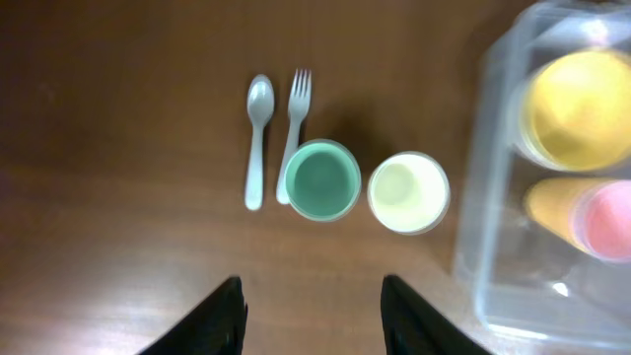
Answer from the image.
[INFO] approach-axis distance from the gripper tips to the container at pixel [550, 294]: 230 millimeters
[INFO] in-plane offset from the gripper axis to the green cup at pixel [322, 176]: Right by 7 millimeters, then down by 77 millimeters
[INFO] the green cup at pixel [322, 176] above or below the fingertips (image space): Above
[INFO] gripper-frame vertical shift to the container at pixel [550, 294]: Down by 241 millimeters
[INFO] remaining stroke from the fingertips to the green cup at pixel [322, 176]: 240 millimeters
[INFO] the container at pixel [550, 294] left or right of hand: Right
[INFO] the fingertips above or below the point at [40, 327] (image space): Above
